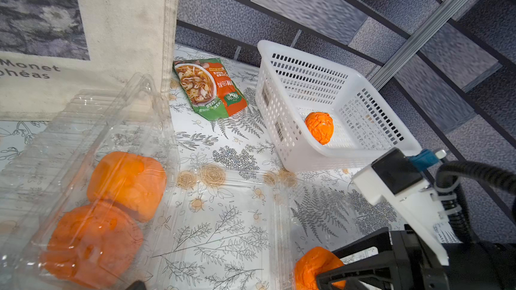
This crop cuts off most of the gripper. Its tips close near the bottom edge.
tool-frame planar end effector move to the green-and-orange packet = 5.5 centimeters to the left and 3.7 centimeters up
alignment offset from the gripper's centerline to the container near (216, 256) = 3.2 centimeters to the left and 11.1 centimeters down
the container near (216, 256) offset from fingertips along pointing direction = 11.8 centimeters
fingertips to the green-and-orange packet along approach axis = 35.8 centimeters
